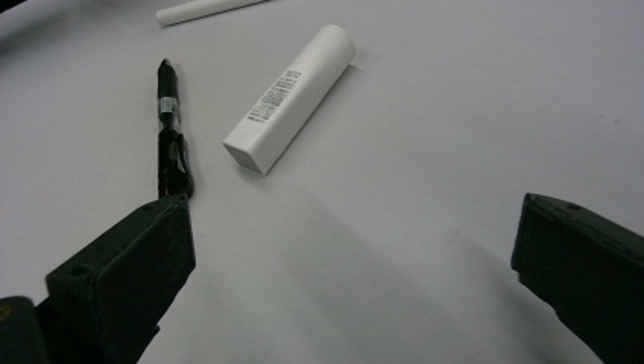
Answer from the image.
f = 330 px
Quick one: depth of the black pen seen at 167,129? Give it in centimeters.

It's 18 centimeters away.

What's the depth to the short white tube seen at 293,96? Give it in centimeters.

The depth is 16 centimeters.

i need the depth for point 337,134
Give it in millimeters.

I'd estimate 163 millimeters.

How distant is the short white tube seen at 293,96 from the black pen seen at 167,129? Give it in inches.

Looks like 3 inches.

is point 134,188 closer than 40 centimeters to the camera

yes

